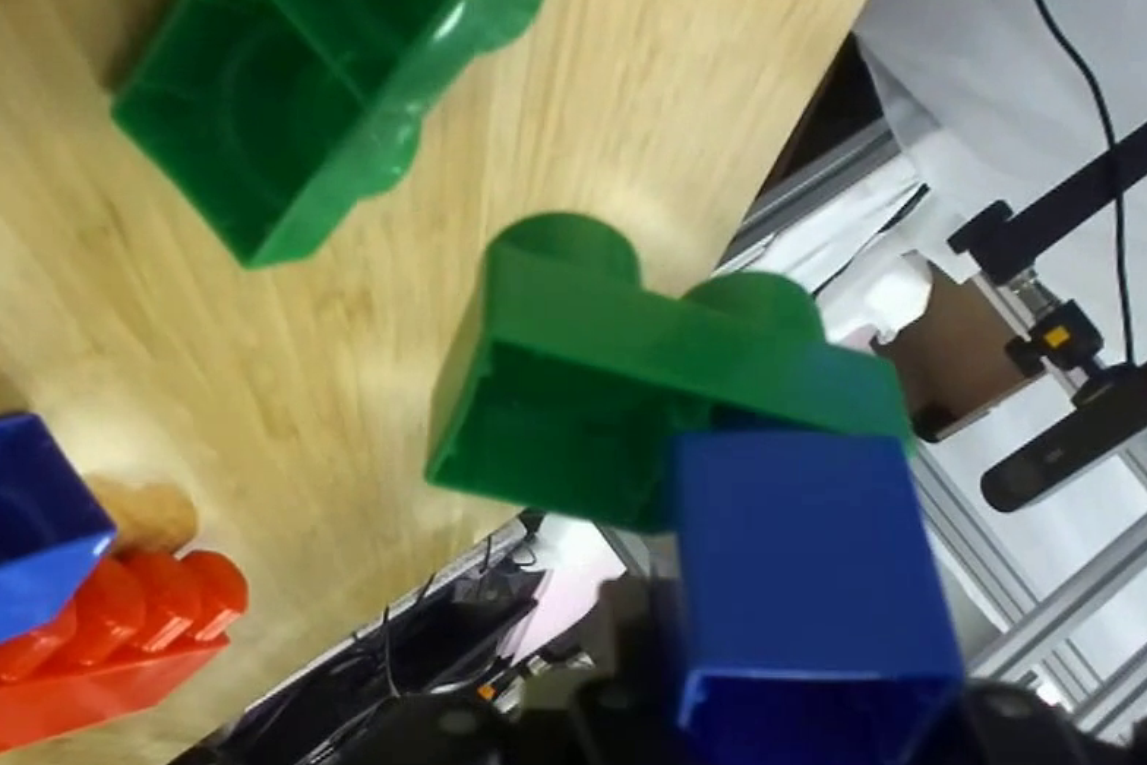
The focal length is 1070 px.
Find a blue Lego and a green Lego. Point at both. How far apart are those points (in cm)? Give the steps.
Blue Lego: at (821, 555), depth ≈ 13.5 cm
Green Lego: at (694, 359), depth ≈ 15.1 cm
Offset in the image plane ≈ 3.1 cm
Depth offset = 15.1 - 13.5 = 1.6 cm
Straight-line distance = sqrt(offset in the image plane^2 + depth offset^2) = sqrt(3.1^2 + 1.6^2) = 3.5 cm
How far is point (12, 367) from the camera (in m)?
0.20
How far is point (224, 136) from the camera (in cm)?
16.5
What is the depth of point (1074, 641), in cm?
120.7
